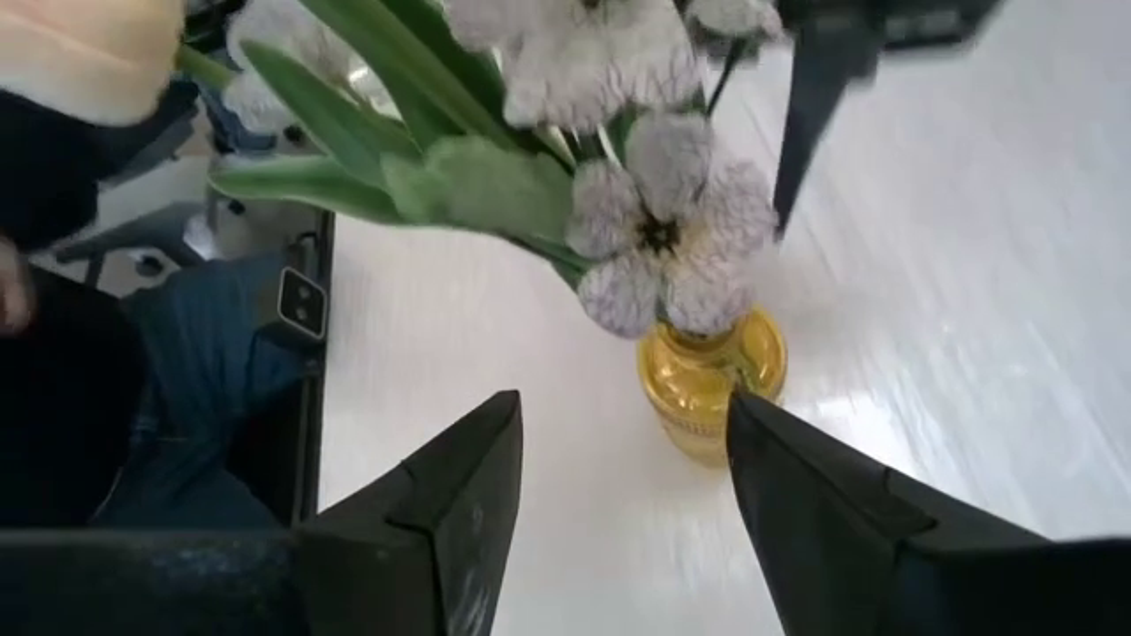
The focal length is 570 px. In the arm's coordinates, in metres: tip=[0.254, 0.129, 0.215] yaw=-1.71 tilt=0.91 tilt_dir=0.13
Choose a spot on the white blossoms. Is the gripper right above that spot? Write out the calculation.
White blossoms: at (663, 219)
Spot straight below the gripper: (733, 552)
Offset right in the image ≈ 0.013 m (measured in the arm's xy plane; from this camera angle, the point appears left of the landing spot)
Offset up in the image ≈ 0.022 m
Image right, in the arm's axes = (cos(yaw), sin(yaw)) = (cos(-1.71), sin(-1.71)) = (-0.139, -0.990)
Image up, in the arm's axes = (-sin(yaw), cos(yaw)) = (0.990, -0.139)
Move = offset right × image right + offset up × image up = 0.013 × (-0.139, -0.990) + 0.022 × (0.990, -0.139) = (0.020, -0.016) m
New position = tip + move = (0.254, 0.129) + (0.020, -0.016) = (0.274, 0.113) m
Distance to move = √(0.020² + (-0.016)²) = 0.026 m
Lined up (within 0.02 m)? 0.026 ≥ 0.02, so no
